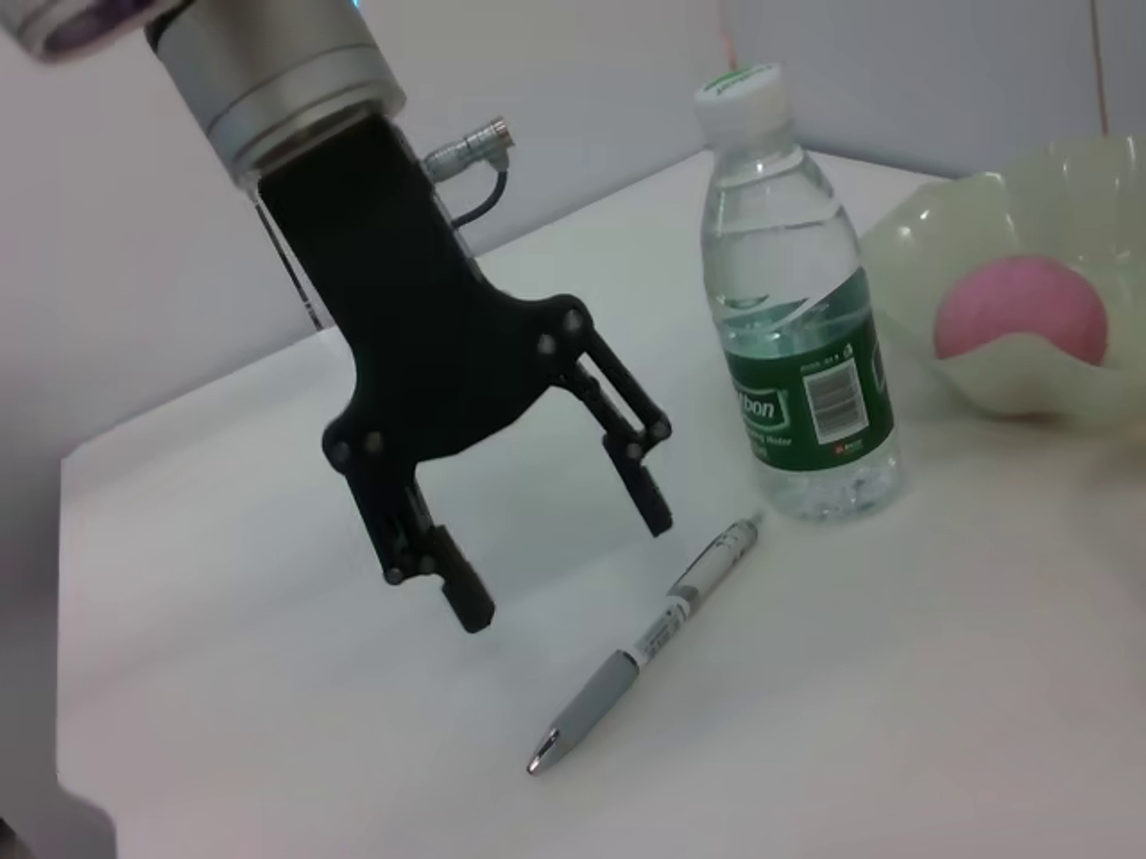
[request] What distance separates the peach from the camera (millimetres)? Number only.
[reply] 445
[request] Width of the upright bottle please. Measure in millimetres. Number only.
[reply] 59
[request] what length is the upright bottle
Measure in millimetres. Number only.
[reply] 181
